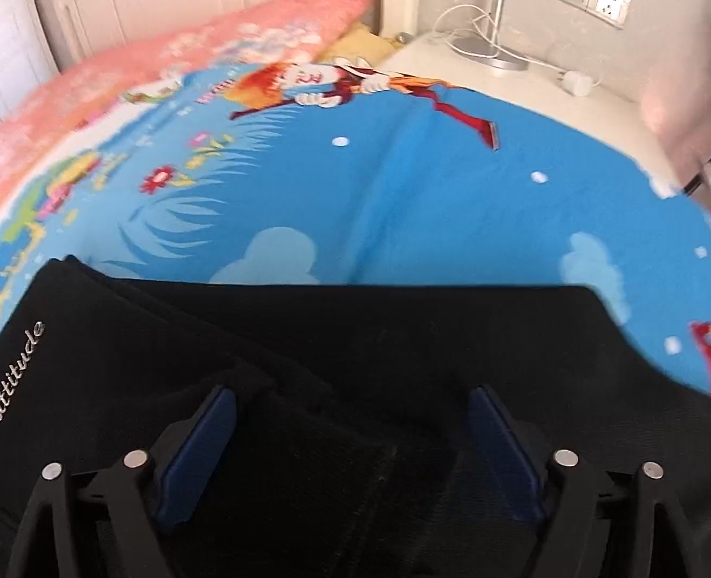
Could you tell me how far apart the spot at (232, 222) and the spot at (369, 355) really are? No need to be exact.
13 cm

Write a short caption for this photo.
Black garment on a cartoon-print bedspread

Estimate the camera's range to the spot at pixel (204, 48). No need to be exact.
43 cm

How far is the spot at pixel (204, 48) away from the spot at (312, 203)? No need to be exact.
50 cm

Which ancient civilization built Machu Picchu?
The Inca

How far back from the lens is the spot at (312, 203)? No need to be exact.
20 cm

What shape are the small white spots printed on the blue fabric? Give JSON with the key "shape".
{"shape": "round"}

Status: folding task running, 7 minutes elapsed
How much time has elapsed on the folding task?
7 minutes

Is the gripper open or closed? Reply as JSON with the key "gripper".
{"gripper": "open"}

